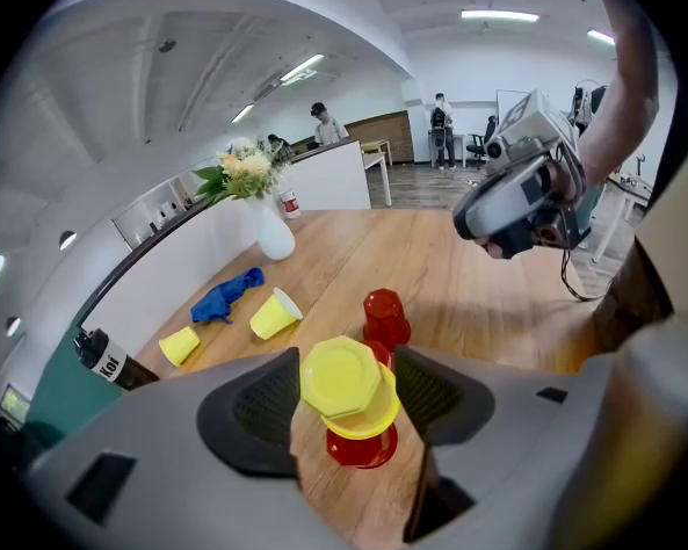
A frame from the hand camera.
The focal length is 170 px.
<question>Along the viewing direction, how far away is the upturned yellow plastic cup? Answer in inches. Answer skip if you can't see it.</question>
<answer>3.3 in</answer>
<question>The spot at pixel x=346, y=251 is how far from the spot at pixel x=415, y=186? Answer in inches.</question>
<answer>117.8 in</answer>
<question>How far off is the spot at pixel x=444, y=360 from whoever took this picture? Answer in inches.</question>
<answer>2.6 in</answer>
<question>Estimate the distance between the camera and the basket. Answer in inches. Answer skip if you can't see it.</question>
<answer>skip</answer>
